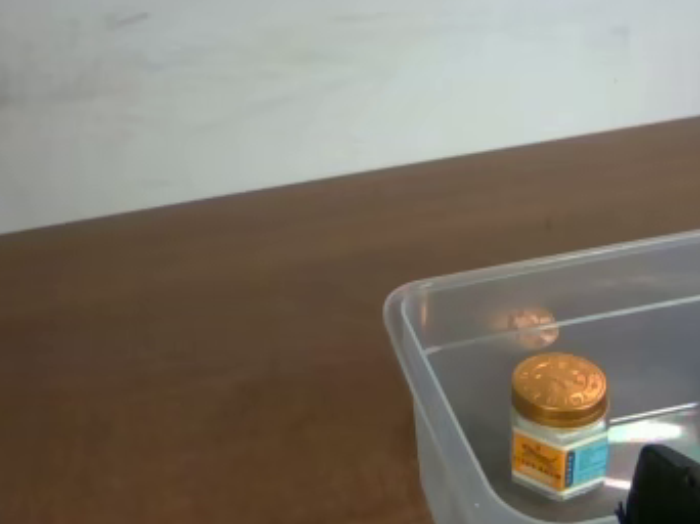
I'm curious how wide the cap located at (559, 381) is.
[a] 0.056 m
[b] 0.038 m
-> b
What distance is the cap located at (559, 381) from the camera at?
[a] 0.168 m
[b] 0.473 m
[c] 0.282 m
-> c
